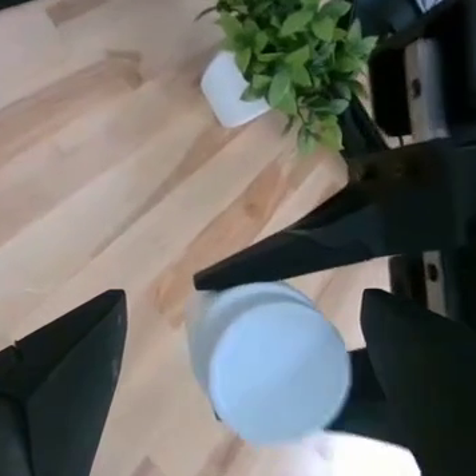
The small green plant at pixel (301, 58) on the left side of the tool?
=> no
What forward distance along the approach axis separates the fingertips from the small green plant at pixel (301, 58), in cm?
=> about 23.1 cm
